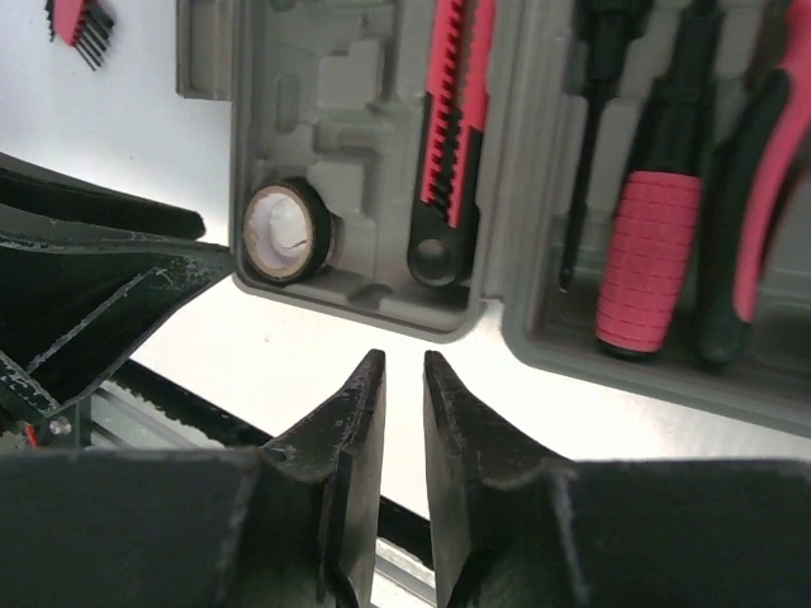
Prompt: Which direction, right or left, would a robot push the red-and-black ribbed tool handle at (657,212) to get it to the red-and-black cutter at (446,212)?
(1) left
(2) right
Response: (1)

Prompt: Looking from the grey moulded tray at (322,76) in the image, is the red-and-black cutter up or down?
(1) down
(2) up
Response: (1)

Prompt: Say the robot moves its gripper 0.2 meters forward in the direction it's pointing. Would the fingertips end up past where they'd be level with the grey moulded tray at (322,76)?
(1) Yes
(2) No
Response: (1)

